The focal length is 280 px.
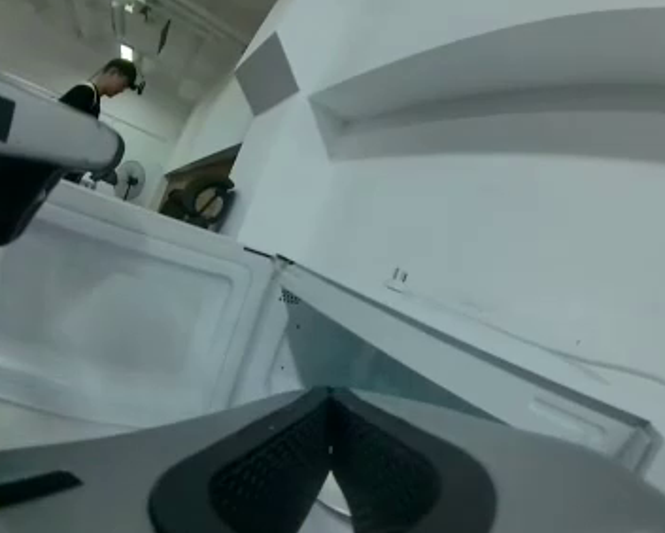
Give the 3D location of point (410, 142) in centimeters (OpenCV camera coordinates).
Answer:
(19.5, -30.5, 65.3)

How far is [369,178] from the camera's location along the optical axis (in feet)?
2.41

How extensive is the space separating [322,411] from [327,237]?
71.3cm

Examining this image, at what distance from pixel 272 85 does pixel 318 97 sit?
8.61 inches

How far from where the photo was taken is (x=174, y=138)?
512.5 centimetres

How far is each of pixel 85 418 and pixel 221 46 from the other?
13.249 feet

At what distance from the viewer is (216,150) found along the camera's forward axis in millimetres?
1754

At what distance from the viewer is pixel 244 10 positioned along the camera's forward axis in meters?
2.37

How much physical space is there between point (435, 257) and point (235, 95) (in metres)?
2.18

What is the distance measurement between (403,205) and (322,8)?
75.0 cm

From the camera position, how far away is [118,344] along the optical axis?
0.26m

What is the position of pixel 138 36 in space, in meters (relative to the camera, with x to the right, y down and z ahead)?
(-3.007, -3.511, 3.106)

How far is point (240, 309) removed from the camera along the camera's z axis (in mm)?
316

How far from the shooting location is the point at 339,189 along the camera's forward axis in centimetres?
82.1

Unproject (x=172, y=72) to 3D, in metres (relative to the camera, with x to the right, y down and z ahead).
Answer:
(-2.928, -3.510, 4.143)

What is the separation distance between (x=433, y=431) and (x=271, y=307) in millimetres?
276

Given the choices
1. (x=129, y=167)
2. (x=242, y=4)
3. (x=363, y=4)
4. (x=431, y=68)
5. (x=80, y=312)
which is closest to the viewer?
(x=80, y=312)

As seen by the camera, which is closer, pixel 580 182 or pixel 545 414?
pixel 545 414

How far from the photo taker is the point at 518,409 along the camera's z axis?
0.14 meters

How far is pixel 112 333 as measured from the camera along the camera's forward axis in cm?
25.2

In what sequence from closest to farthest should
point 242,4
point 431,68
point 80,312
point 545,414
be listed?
1. point 545,414
2. point 80,312
3. point 431,68
4. point 242,4
